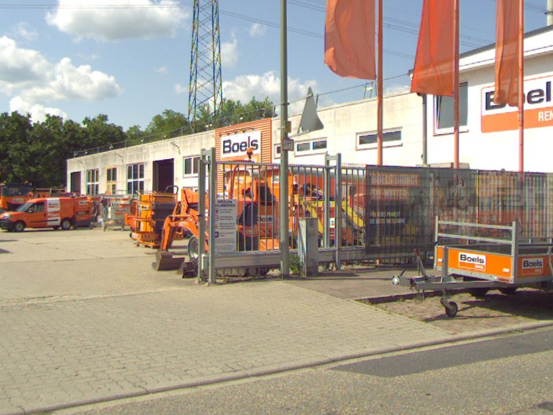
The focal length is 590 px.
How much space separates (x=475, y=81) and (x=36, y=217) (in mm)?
24105

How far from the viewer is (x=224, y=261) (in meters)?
10.3

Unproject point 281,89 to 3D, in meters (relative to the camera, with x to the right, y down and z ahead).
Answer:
(0.07, -2.01, 10.34)

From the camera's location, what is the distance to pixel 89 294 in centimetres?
1030

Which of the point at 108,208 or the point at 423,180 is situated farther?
the point at 108,208

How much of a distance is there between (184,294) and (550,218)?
10.2 m

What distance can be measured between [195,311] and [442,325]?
343 cm

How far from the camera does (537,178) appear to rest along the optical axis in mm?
15214

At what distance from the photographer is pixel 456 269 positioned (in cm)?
902

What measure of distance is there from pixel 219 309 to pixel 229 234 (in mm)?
1972

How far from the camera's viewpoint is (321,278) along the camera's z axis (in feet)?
36.4

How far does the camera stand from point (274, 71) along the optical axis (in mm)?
10238

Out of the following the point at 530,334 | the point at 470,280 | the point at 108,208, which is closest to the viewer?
the point at 530,334

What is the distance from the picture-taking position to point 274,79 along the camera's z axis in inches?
400

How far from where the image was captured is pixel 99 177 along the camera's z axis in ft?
163

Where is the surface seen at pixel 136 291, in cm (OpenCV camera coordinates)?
(-256, 147, 1054)

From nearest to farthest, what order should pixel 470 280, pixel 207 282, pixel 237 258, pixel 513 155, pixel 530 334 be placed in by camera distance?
pixel 530 334 → pixel 470 280 → pixel 207 282 → pixel 237 258 → pixel 513 155

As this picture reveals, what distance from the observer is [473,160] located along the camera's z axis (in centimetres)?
1982

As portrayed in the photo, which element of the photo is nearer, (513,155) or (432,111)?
(513,155)

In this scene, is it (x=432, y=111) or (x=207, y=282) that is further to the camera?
(x=432, y=111)

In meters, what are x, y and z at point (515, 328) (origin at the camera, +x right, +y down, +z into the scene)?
(3.17, 1.54, 8.23)

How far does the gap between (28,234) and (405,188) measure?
25.6m

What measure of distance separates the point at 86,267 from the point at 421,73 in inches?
384
